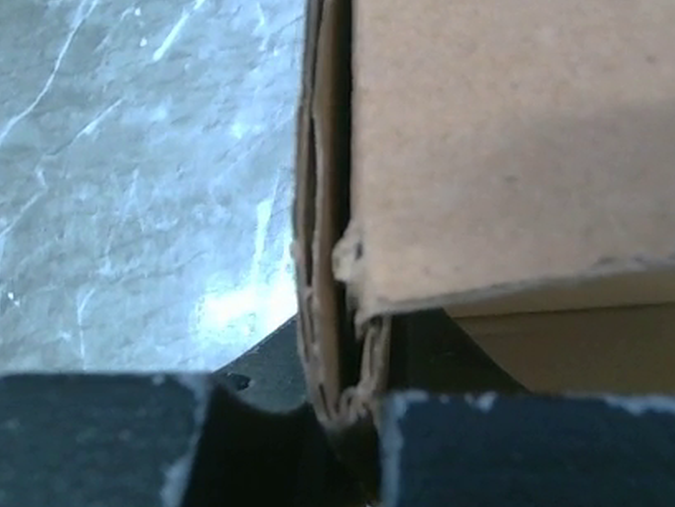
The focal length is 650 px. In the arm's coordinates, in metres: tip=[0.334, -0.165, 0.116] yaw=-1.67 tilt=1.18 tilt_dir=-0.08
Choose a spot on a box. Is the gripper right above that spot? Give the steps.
Box: pixel (623, 109)
Spot straight below the gripper: (413, 312)
Error right in the picture ≈ 0.033 m
Error up in the picture ≈ 0.001 m
Picture right, in the arm's axes = (cos(yaw), sin(yaw)) = (cos(-1.67), sin(-1.67)) = (-0.099, -0.995)
Picture up, in the arm's axes = (-sin(yaw), cos(yaw)) = (0.995, -0.099)
Move = error right · picture right + error up · picture up = 0.033 · (-0.099, -0.995) + 0.001 · (0.995, -0.099) = (-0.002, -0.033) m
Target = tip + move = (0.334, -0.165) + (-0.002, -0.033) = (0.332, -0.198) m
Length of the move = √((-0.002)² + (-0.033)²) = 0.033 m
Lined up (within 0.02 m)? 0.033 ≥ 0.02, so no
